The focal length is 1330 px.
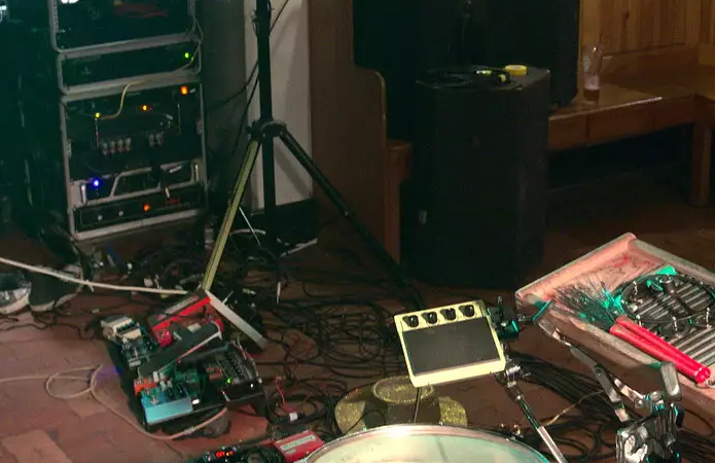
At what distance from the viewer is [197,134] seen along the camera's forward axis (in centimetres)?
551

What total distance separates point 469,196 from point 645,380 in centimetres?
230

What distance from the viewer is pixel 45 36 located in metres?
5.17

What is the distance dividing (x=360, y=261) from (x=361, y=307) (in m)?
0.46

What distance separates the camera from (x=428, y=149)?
16.5 ft

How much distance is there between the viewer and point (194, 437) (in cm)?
410

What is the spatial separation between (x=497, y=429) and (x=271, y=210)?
1632 millimetres

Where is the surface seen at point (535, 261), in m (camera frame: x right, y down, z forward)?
(0.70, 0.12, 5.17)

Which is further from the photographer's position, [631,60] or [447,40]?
[631,60]

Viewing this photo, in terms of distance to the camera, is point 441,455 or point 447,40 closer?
point 441,455

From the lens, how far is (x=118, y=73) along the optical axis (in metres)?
5.29

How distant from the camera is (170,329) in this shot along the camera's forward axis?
432 cm

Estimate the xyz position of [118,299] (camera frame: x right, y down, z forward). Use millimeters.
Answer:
(-907, 259, 5089)

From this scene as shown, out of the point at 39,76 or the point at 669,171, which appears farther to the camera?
the point at 669,171

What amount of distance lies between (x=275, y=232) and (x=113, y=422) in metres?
1.45

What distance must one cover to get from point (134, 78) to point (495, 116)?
1462 millimetres

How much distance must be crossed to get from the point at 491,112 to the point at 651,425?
2618 mm

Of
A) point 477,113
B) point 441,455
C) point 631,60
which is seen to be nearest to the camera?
point 441,455

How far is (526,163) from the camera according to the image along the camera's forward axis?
16.4ft

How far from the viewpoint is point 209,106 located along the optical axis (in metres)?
5.85

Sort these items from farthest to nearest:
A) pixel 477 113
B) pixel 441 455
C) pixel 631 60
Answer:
pixel 631 60 > pixel 477 113 > pixel 441 455

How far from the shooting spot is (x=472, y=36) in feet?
17.5

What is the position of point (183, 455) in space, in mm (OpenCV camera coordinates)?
(-520, 670, 4011)
